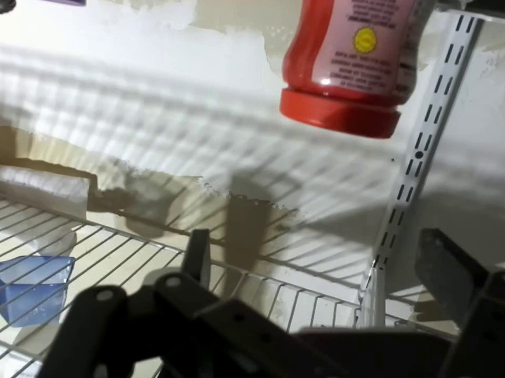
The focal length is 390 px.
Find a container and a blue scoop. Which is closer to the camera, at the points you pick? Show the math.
Container: at (350, 63), depth ≈ 17.7 cm
Blue scoop: at (34, 288), depth ≈ 44.7 cm
Compare the depths: 17.7 < 44.7
Answer: container
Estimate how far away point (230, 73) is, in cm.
50.3
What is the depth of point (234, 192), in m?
0.541
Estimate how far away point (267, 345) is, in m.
0.083
